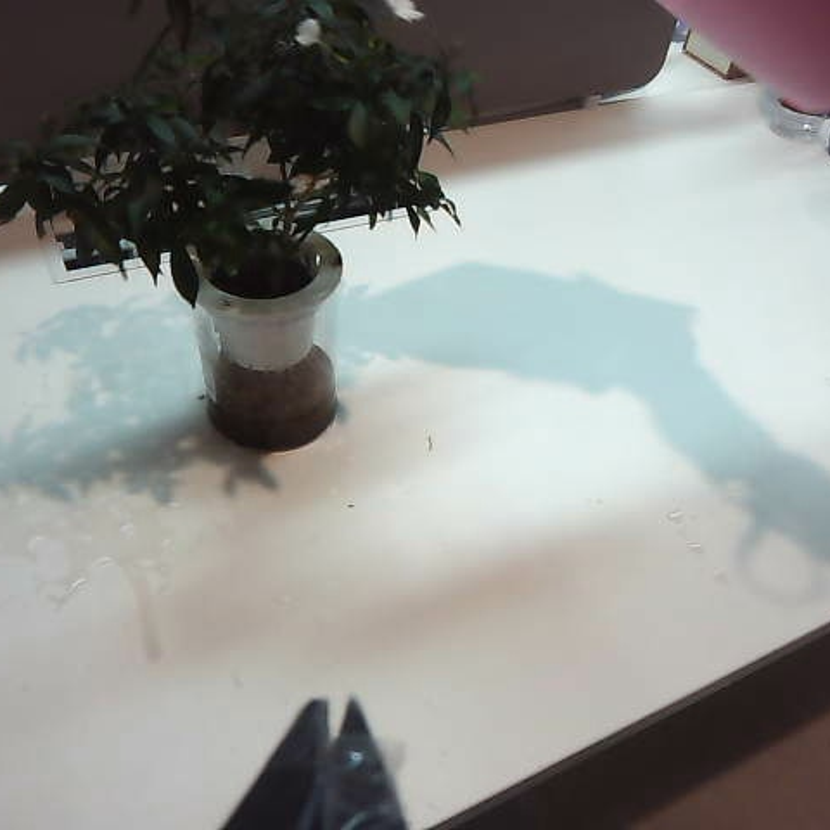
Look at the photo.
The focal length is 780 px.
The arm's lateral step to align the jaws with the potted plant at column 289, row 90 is 5.9 centimeters to the left.
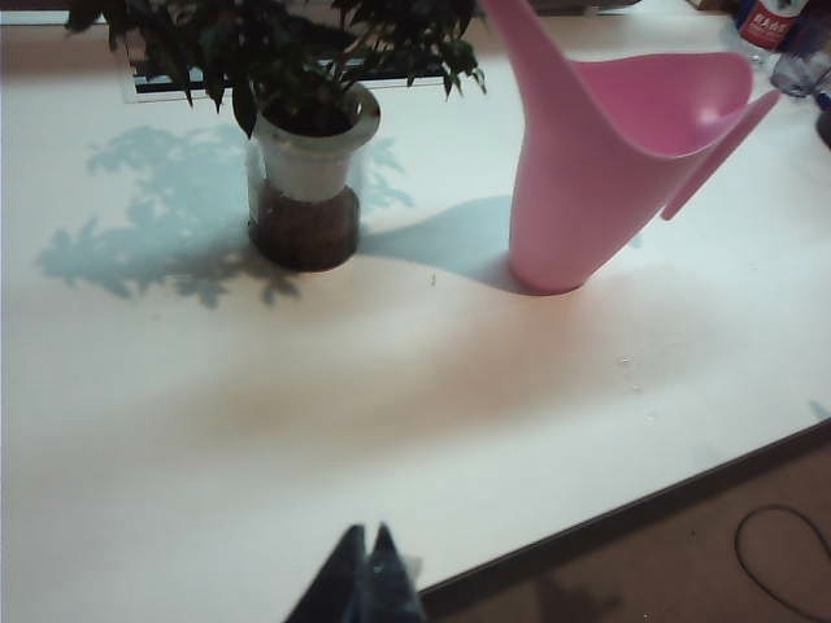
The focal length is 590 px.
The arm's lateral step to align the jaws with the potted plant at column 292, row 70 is 7.0 centimeters to the left.
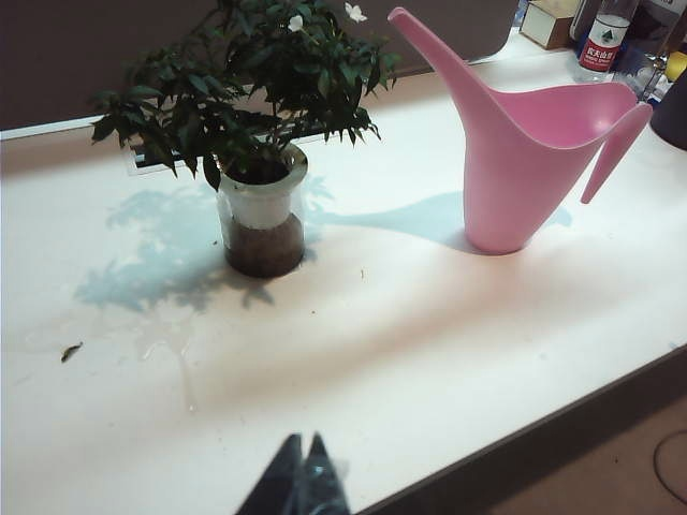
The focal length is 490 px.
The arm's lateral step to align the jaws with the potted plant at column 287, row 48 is 5.1 centimeters to the left.
